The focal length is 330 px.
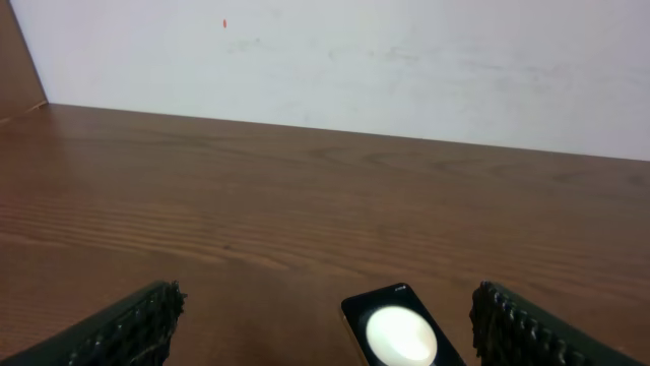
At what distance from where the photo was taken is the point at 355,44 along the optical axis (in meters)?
0.537

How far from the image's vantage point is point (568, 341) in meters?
0.062

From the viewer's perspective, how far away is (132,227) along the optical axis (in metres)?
0.351

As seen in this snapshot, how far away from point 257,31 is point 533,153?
0.534 metres

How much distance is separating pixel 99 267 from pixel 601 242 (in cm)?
54.6

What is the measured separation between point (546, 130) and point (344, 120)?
0.370m

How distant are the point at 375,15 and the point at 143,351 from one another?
54.3cm

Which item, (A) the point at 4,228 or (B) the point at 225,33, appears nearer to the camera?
(A) the point at 4,228

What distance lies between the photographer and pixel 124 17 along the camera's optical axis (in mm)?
538

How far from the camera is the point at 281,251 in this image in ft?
1.110

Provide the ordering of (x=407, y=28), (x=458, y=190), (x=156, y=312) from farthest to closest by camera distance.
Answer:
(x=407, y=28) > (x=458, y=190) > (x=156, y=312)

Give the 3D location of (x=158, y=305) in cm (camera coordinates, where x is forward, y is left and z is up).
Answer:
(8.7, 4.5, -3.2)

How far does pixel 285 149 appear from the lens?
0.533 m

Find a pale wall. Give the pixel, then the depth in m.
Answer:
[345,61], 0.552 m

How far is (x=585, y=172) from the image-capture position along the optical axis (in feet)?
1.799

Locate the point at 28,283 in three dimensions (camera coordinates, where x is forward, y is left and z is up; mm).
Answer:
(282, 257, -86)

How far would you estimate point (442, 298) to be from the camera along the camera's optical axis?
303 millimetres

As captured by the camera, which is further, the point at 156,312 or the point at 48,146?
the point at 48,146
